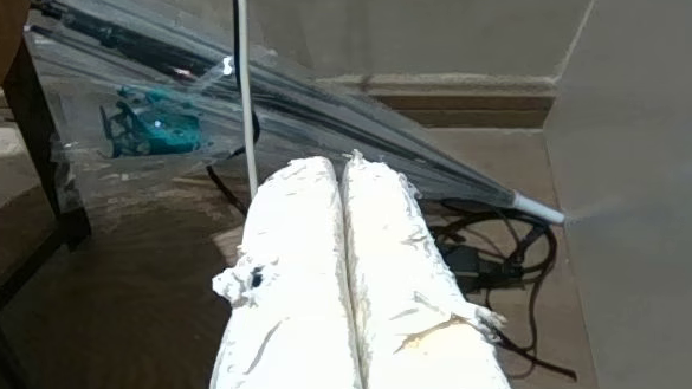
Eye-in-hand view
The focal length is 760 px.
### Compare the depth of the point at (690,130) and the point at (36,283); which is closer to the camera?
The point at (690,130)

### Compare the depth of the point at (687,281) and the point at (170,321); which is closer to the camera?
The point at (687,281)

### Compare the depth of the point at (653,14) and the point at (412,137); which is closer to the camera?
The point at (653,14)

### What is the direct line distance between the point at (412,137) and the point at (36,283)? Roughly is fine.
Roughly 442 mm

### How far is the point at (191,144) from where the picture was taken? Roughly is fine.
Roughly 752 mm

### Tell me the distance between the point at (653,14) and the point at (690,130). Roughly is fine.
Roughly 122 mm

